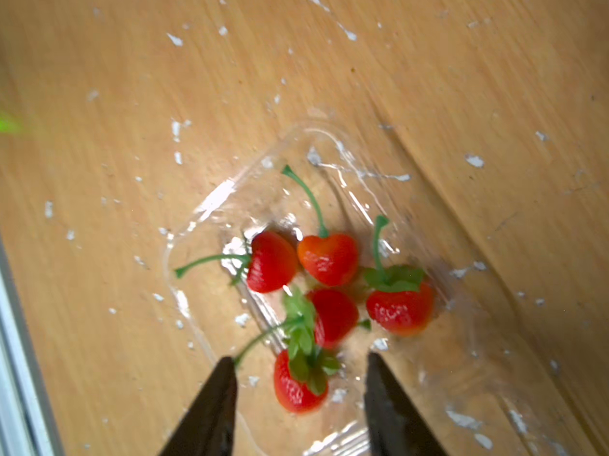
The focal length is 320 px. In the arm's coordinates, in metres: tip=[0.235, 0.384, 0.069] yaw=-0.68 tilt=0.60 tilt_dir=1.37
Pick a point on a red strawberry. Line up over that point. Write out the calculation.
Red strawberry: pixel (335, 308)
Where the gripper would land: (324, 319)
Gap right in the image ≈ 0.005 m
Gap up in the image ≈ 0.004 m
Image right, in the arm's axes = (cos(yaw), sin(yaw)) = (cos(-0.68), sin(-0.68)) = (0.778, -0.629)
Image up, in the arm's axes = (-sin(yaw), cos(yaw)) = (0.629, 0.778)
Move = gap right × image right + gap up × image up = 0.005 × (0.778, -0.629) + 0.004 × (0.629, 0.778) = (0.006, 0.000) m
Target = tip + move = (0.235, 0.384) + (0.006, 0.000) = (0.241, 0.384) m
Length of the move = √(0.006² + 0.000²) = 0.006 m
Already lined up (within 0.02 m)? 0.006 < 0.02, so yes
